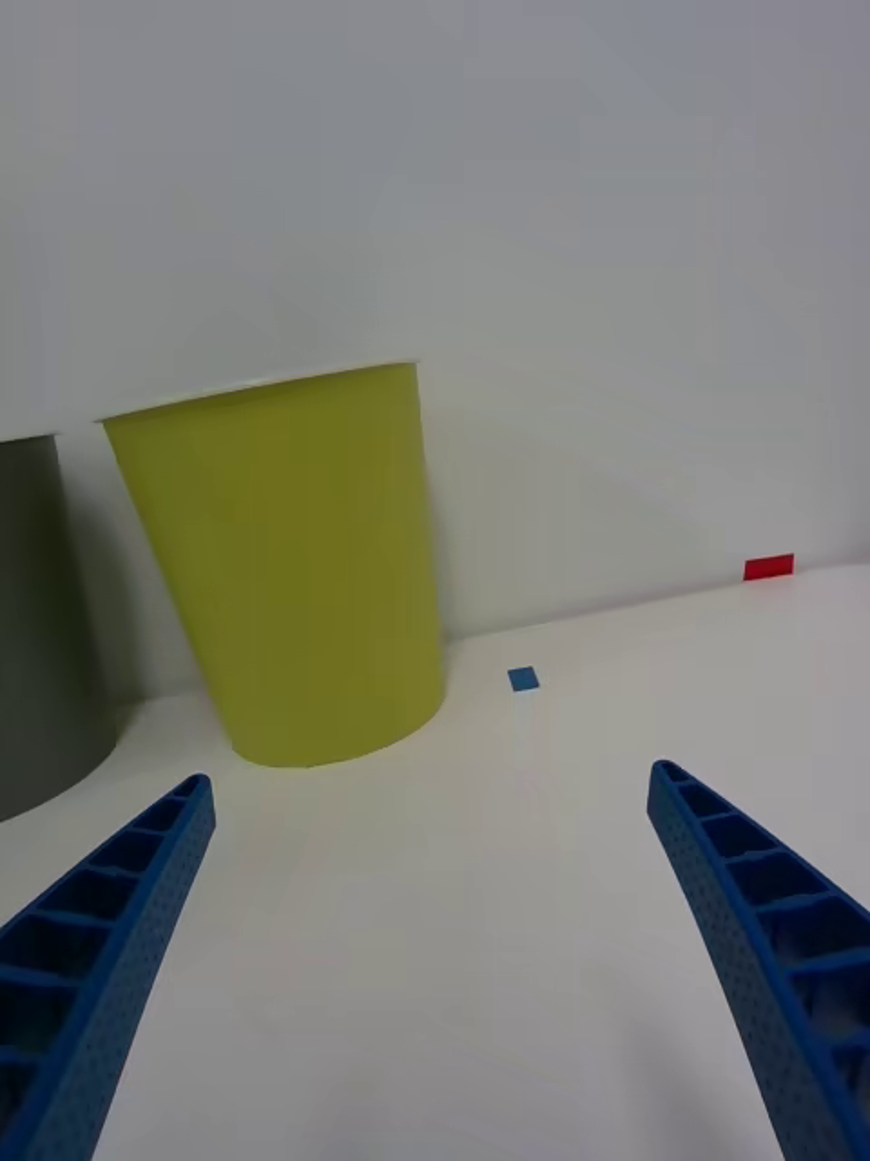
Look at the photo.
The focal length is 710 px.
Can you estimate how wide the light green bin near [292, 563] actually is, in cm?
16.7
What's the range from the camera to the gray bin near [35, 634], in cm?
44.8
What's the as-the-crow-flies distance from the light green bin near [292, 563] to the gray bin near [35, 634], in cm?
18.2
